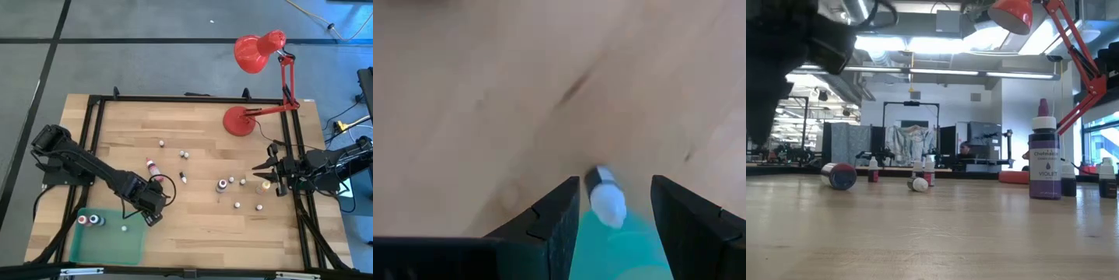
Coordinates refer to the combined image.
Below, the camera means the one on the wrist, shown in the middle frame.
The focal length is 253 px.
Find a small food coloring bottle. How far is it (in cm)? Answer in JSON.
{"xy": [605, 206], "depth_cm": 12.8}
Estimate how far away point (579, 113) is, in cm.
14.5
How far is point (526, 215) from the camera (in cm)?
7.0
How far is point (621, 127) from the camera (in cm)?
15.1
